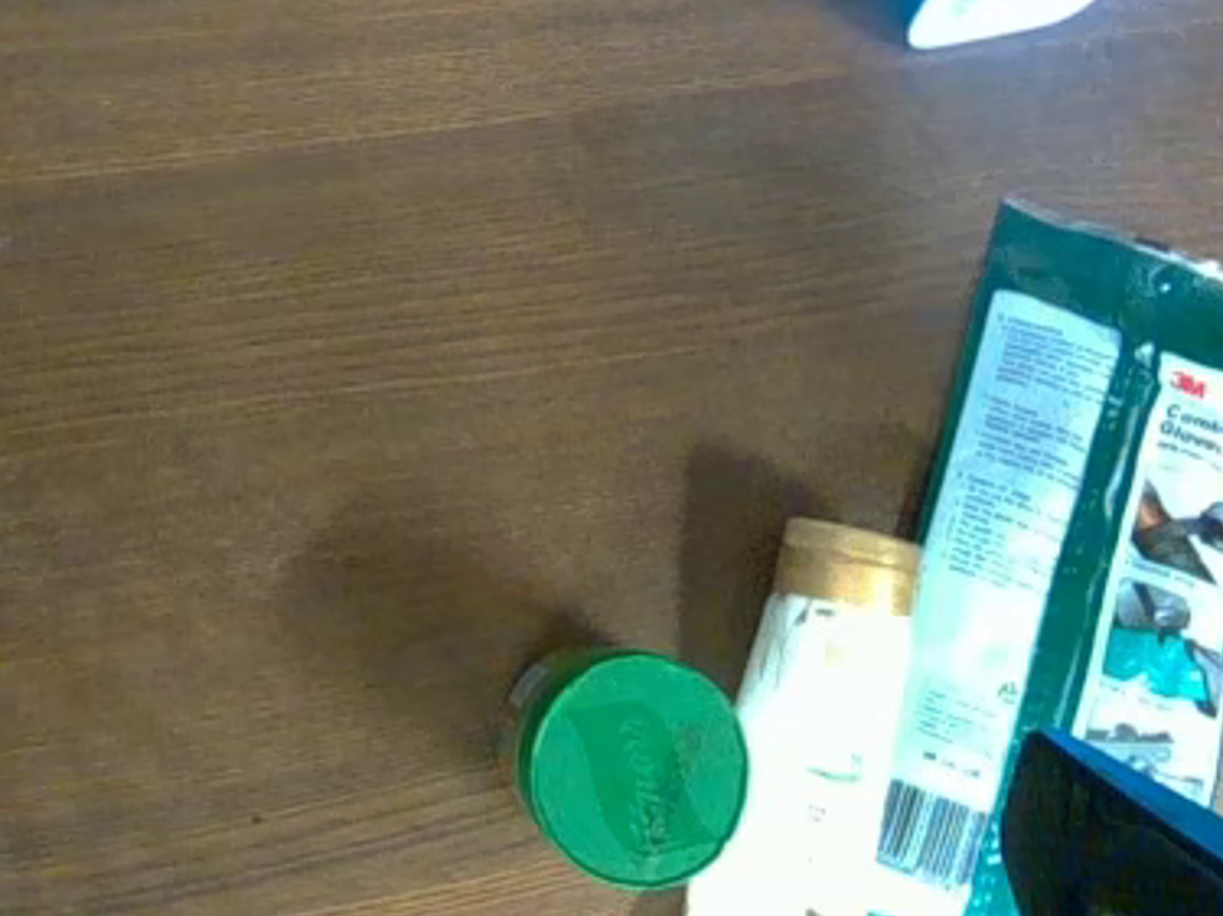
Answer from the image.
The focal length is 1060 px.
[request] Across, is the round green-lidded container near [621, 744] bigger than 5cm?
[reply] yes
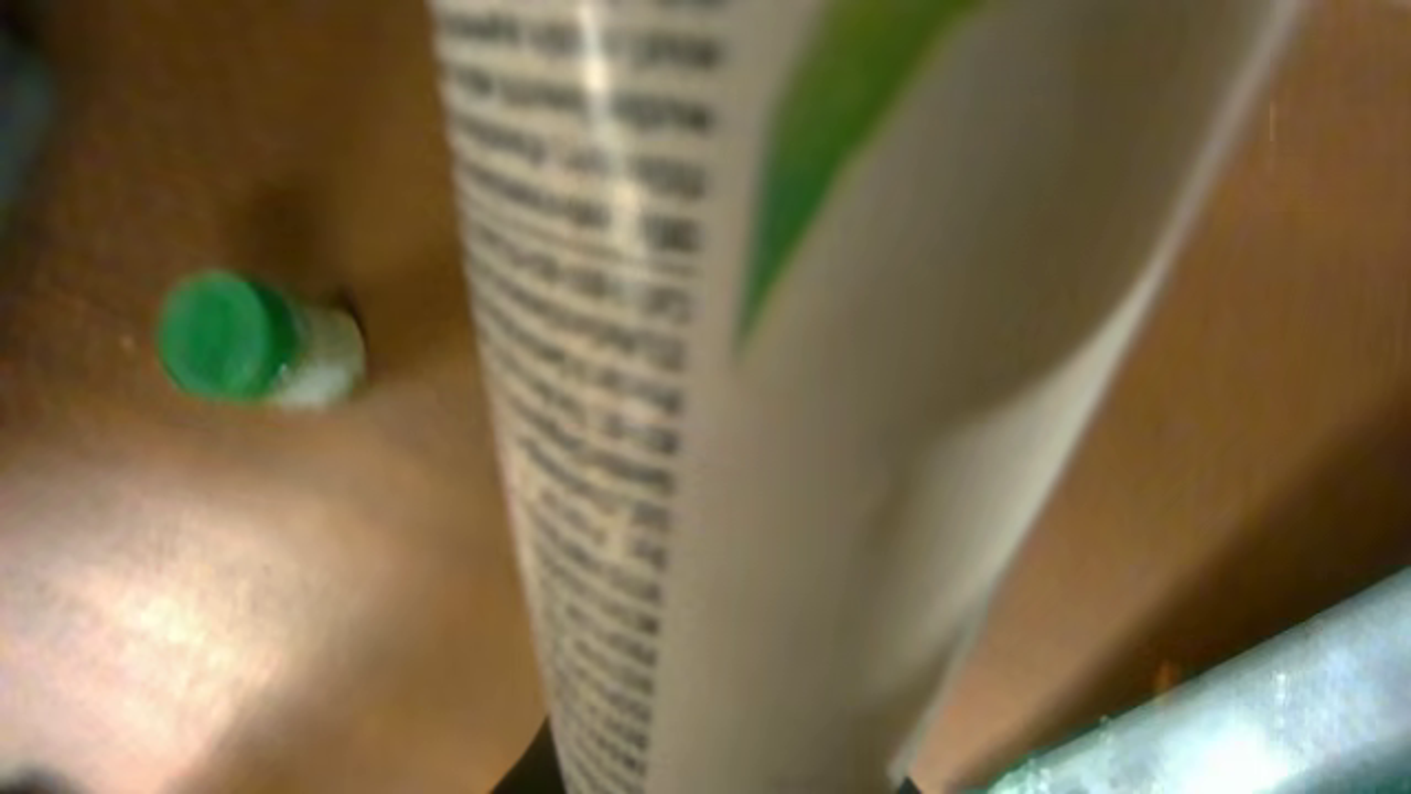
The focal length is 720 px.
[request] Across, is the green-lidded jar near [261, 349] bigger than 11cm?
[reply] no
